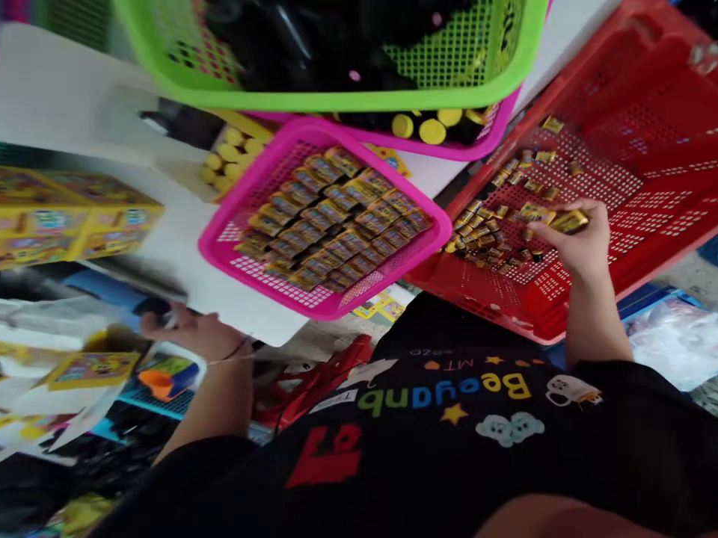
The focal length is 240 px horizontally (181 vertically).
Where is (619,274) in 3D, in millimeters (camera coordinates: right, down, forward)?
(502, 16, 323)

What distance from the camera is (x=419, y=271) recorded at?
0.489 metres

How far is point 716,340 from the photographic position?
0.555 meters

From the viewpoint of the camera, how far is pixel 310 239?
45.5 cm

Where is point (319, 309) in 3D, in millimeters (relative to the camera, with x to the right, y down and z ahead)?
(-67, 101, 519)

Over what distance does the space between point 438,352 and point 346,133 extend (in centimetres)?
37.1

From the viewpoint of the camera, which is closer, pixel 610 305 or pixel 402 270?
pixel 610 305

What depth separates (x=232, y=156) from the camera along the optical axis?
45.6 cm

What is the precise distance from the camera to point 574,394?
15.4 cm

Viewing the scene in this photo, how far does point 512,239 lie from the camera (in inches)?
22.86

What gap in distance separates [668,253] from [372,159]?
52.8cm

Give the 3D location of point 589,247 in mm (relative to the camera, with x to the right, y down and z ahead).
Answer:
(271, -36, 212)

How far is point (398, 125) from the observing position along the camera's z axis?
0.980 feet

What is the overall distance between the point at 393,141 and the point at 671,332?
155.4 cm

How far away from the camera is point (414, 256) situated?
37.6 cm

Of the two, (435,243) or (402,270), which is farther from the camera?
(402,270)

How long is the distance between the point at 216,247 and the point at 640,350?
166.3 centimetres

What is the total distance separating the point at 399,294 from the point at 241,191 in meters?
0.754

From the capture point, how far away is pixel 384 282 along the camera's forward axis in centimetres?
41.6

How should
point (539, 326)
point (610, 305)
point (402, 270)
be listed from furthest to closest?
point (539, 326), point (402, 270), point (610, 305)

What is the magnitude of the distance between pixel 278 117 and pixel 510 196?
0.513 m

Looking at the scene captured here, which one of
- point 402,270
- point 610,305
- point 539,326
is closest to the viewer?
point 610,305

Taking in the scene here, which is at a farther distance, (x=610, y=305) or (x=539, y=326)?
(x=539, y=326)
